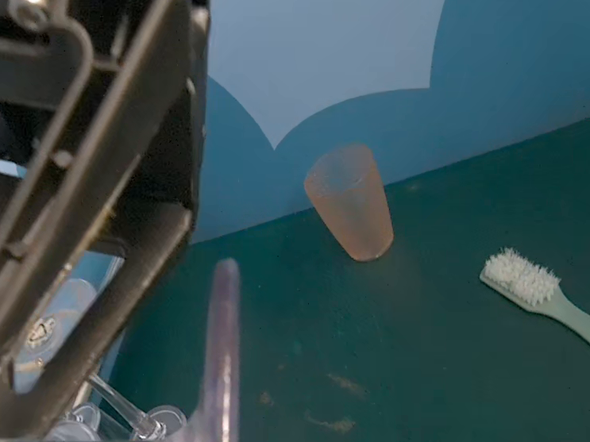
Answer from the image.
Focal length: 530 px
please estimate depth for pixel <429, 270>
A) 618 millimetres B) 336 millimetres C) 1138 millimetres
A) 618 millimetres
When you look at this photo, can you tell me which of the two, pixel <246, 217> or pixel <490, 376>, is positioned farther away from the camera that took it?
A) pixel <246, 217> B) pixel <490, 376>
A) pixel <246, 217>
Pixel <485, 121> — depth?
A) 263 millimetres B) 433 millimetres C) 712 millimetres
C) 712 millimetres
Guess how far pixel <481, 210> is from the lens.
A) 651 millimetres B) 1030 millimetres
A) 651 millimetres
